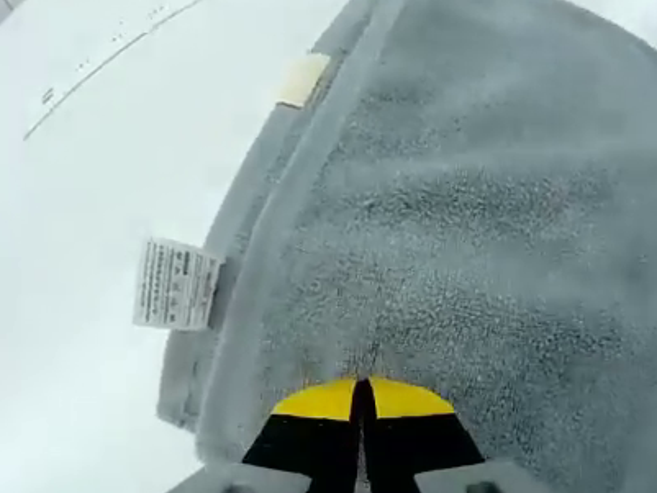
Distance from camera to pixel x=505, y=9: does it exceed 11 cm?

yes

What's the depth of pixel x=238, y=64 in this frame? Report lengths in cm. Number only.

18.2

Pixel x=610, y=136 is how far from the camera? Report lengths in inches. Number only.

5.1

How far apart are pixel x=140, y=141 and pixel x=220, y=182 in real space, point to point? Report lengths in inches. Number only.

2.6

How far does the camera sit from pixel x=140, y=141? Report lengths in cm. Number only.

17.3

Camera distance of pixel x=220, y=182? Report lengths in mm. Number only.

157

